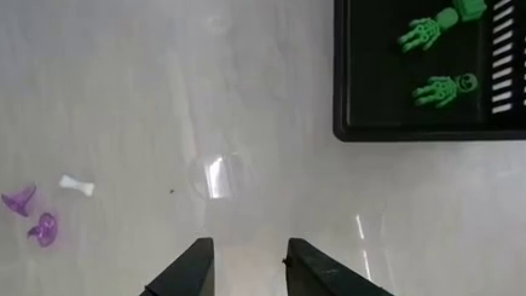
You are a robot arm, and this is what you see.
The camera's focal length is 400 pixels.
Q1. whats the distance gripper tips -> the small purple Halloween decoration seen at x=45, y=231
A: 22.3 cm
B: 33.6 cm
A1. A

